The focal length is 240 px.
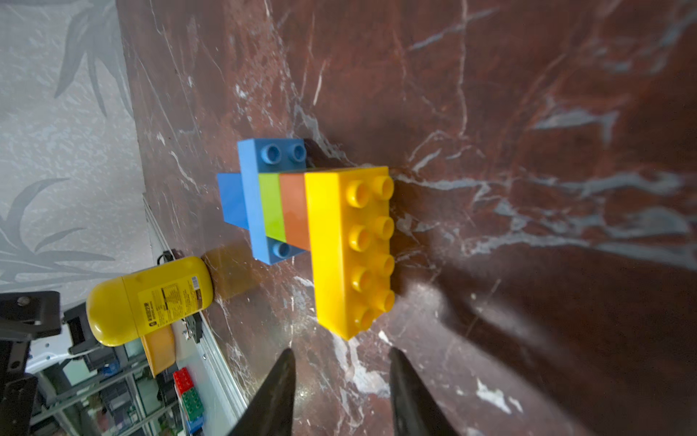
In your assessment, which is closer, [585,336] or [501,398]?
[585,336]

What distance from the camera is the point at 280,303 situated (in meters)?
0.206

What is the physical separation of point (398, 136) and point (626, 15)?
2.45 inches

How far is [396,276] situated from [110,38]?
0.692m

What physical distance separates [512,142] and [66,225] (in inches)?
33.52

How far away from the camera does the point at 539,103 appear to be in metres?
0.068

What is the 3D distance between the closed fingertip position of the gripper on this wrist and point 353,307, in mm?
19

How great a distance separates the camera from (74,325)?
378 mm

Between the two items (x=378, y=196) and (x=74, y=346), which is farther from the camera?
(x=74, y=346)

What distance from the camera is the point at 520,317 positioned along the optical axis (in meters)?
0.082

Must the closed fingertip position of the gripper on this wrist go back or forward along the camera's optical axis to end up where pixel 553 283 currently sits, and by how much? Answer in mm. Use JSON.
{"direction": "back", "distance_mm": 21}

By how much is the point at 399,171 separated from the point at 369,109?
0.096 ft

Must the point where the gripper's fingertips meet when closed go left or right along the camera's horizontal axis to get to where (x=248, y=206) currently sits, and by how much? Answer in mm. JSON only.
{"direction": "left", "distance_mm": 53}

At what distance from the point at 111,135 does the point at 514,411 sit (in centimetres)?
77.1

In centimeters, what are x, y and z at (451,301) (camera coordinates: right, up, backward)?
(4.4, -3.0, -9.8)

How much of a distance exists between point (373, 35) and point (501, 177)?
72 mm

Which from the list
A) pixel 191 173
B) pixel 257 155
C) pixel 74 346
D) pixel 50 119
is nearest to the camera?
pixel 257 155

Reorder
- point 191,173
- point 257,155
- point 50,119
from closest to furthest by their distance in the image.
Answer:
point 257,155, point 191,173, point 50,119

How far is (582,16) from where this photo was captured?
0.060 m

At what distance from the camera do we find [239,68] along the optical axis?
0.586 feet

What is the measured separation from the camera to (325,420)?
0.190 meters

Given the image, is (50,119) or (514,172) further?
(50,119)

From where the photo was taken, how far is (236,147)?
0.207 m

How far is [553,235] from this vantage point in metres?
0.072

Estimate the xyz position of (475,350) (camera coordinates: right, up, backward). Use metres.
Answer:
(0.052, -0.047, -0.095)

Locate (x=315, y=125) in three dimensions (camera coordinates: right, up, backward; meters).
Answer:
(-0.014, 0.048, -0.134)

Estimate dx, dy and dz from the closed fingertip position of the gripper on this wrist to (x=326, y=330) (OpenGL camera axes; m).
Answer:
(-0.011, -0.019, -0.071)
